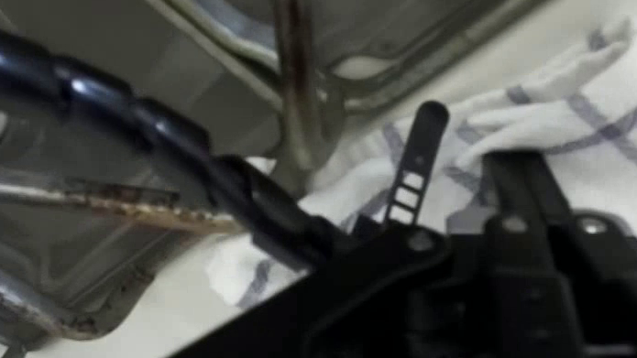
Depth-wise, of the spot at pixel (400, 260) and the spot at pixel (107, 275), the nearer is the spot at pixel (400, 260).
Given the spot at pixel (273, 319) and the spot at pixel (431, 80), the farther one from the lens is the spot at pixel (431, 80).
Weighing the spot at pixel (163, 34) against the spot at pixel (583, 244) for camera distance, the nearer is the spot at pixel (583, 244).
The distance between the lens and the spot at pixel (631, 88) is 14.7 cm.
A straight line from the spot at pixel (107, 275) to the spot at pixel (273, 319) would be 16.8 cm long.
